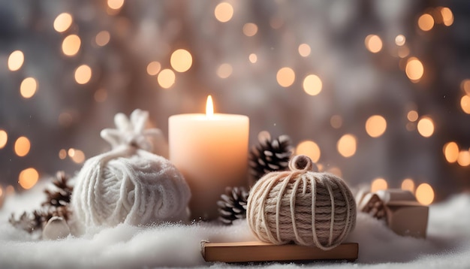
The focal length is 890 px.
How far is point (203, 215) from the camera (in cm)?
87.1
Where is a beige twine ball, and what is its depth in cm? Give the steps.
Pixel: (301, 207)
Endpoints: (248, 202), (355, 212)
Apparent size = √((355 - 248)² + (212 - 202)²) = 107 px
Actual size ≈ 9.0 cm
Distance = focal length · actual size / apparent size = 890 · 9.0 / 107 = 74.9 cm
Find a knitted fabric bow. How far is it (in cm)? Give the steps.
Pixel: (132, 131)
Endpoints: (101, 131), (161, 133)
Apparent size = √((161 - 101)² + (133 - 131)²) = 60 px
Actual size ≈ 5.9 cm
Distance = focal length · actual size / apparent size = 890 · 5.9 / 60 = 87.5 cm
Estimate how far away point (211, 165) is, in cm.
86.4
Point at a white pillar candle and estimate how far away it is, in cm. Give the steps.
Pixel: (209, 155)
Endpoints: (209, 97), (210, 219)
Apparent size = √((210 - 209)² + (219 - 97)²) = 122 px
Actual size ≈ 11.8 cm
Distance = focal length · actual size / apparent size = 890 · 11.8 / 122 = 86.1 cm
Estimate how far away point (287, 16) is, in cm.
101.8
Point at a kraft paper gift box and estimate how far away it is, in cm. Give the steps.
Pixel: (396, 211)
Endpoints: (360, 195), (426, 224)
Apparent size = √((426 - 360)² + (224 - 195)²) = 72 px
Actual size ≈ 6.8 cm
Distance = focal length · actual size / apparent size = 890 · 6.8 / 72 = 84.1 cm
